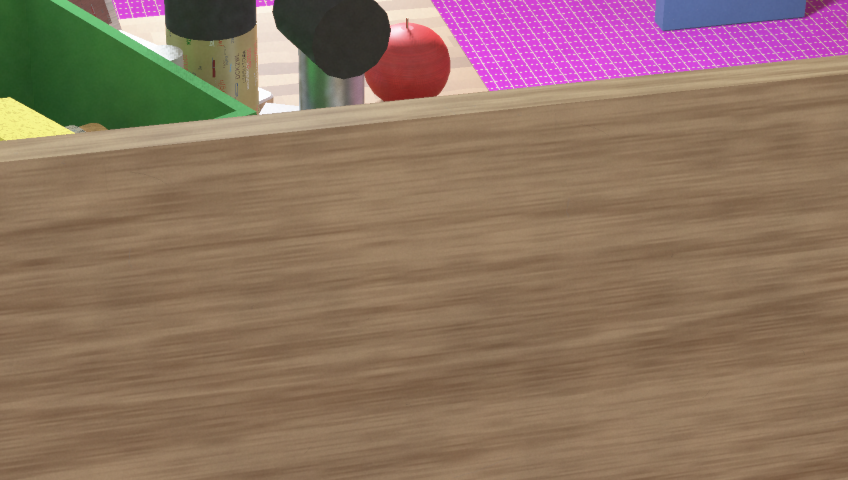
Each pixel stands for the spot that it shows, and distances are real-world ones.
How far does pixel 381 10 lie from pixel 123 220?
0.70m

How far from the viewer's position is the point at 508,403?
104.2cm

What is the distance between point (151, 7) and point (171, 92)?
231.8 centimetres

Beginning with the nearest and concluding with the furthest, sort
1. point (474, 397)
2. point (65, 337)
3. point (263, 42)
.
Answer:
point (65, 337) < point (474, 397) < point (263, 42)

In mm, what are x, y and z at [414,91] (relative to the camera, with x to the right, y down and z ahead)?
(-9, -136, 1912)

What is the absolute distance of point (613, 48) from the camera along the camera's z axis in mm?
3657

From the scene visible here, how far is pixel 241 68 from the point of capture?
1739 millimetres

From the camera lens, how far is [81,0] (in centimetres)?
202.8

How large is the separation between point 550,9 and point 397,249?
285.9cm

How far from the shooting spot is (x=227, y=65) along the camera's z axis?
172.9cm

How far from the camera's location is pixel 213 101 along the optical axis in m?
1.46

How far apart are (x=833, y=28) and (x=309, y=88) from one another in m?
2.27

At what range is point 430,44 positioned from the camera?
1.91m

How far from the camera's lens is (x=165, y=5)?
1.73 m

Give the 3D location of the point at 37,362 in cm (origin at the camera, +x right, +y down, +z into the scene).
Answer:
(-17.7, 5.6, 96.2)

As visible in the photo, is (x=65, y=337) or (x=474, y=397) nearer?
(x=65, y=337)

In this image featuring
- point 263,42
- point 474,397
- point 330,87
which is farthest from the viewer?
point 263,42

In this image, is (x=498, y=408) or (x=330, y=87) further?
(x=330, y=87)

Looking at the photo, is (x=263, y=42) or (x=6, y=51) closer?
(x=6, y=51)

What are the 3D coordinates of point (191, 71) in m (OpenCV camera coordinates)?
(-0.192, -0.139, 1.731)

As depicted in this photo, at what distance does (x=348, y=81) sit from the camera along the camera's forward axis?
64.64 inches

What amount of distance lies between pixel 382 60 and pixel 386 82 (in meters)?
0.02

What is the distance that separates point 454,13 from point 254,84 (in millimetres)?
2043
